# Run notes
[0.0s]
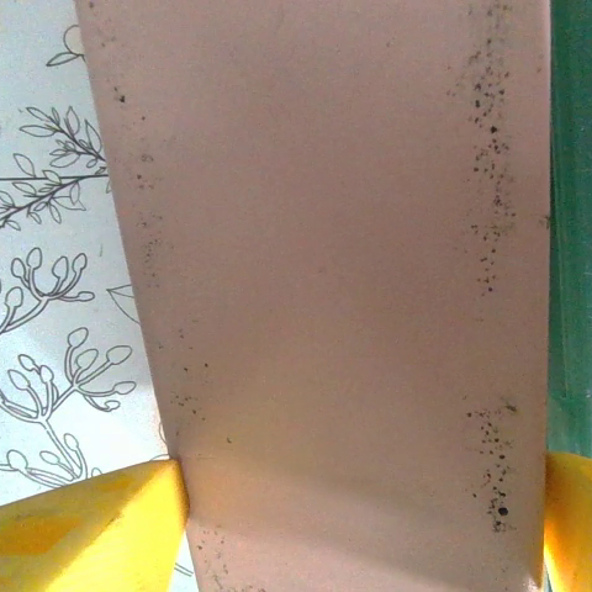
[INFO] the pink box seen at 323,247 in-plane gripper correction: Left: 0.5cm, up: 4.6cm.
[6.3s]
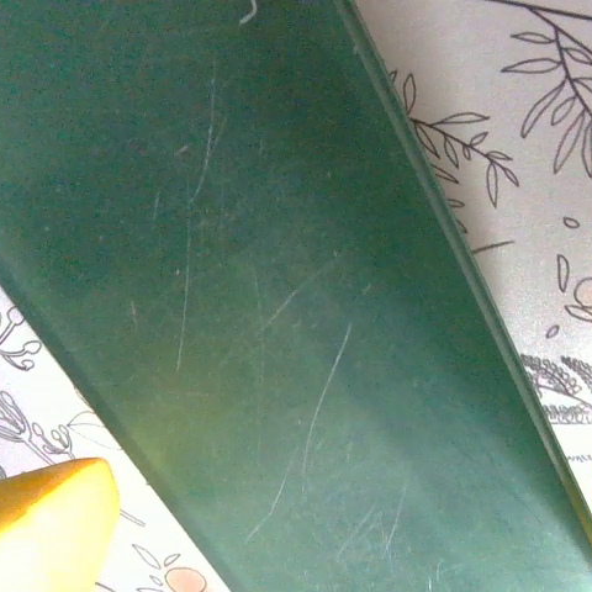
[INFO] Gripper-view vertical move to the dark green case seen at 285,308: Up.
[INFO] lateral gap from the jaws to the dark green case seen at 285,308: Left: 1.4cm.
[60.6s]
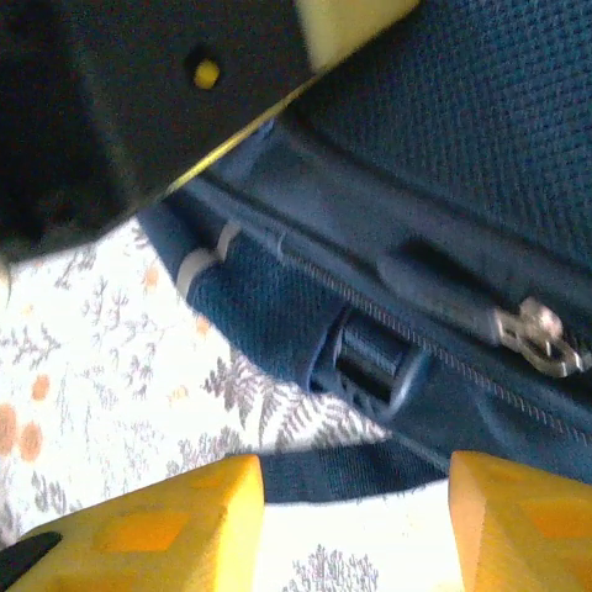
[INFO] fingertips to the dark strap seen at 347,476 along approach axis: 8.9cm.
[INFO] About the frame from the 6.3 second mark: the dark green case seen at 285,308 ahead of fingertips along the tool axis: 1.4cm.
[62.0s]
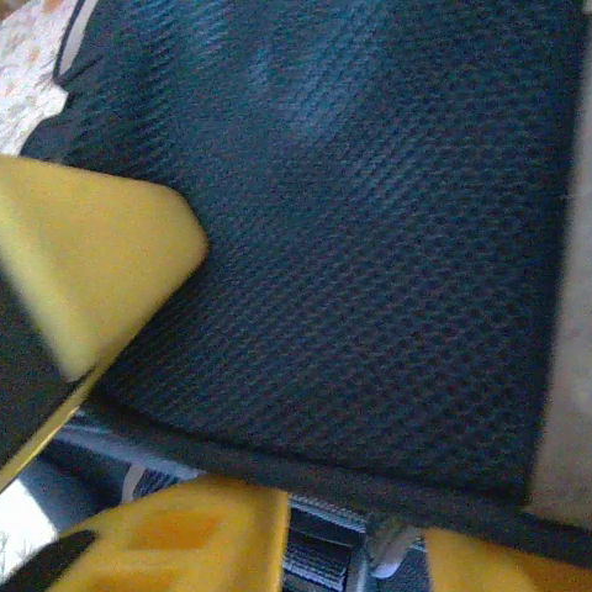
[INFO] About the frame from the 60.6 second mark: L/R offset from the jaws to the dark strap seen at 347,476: Left: 0.2cm.
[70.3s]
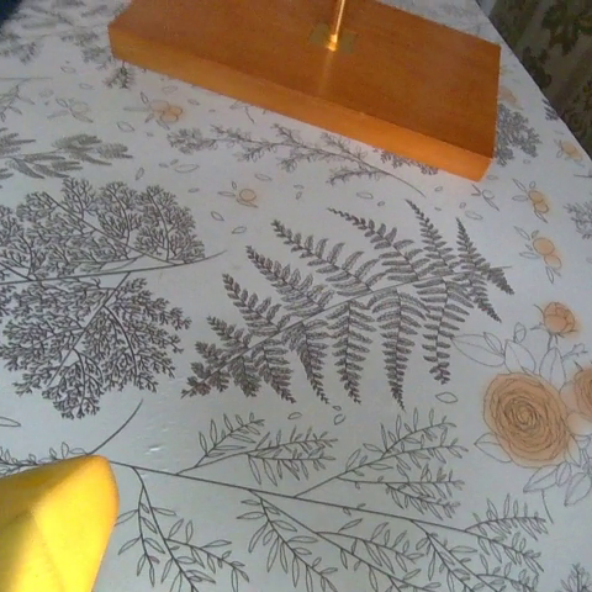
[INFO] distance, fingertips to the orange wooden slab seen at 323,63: 24.1cm.
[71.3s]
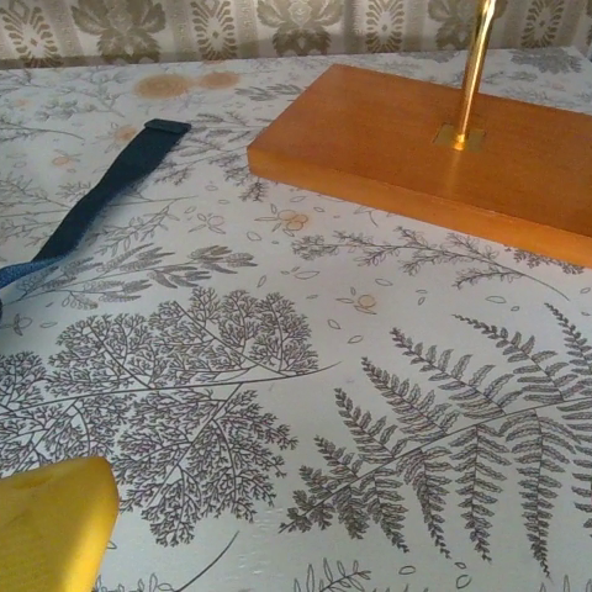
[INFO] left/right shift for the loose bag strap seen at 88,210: Left: 13.7cm.
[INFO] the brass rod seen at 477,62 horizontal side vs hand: Right.
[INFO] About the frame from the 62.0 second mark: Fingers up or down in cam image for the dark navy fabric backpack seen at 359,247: Up.
